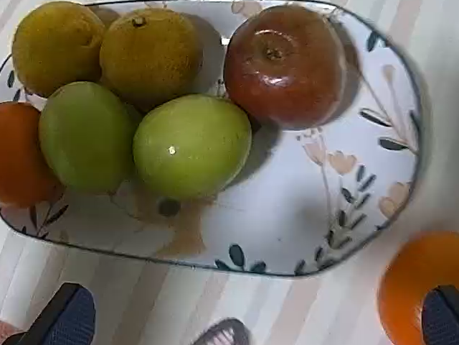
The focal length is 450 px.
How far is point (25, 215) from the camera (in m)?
0.247
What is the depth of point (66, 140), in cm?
21.2
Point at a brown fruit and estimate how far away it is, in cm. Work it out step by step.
Pixel: (285, 62)
Opposite edges: (226, 50), (345, 80)
Span in the image = √((345 - 226)² + (80 - 50)²) = 123 px
Real span ≈ 6.0 cm
Depth = focal length × real span / span in the image = 450 × 6.0 / 123 = 22.0 cm
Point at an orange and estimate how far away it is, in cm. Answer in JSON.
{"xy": [10, 169], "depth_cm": 21.6}
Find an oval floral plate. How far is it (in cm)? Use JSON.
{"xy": [309, 195], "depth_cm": 24.1}
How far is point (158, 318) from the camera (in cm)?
24.3
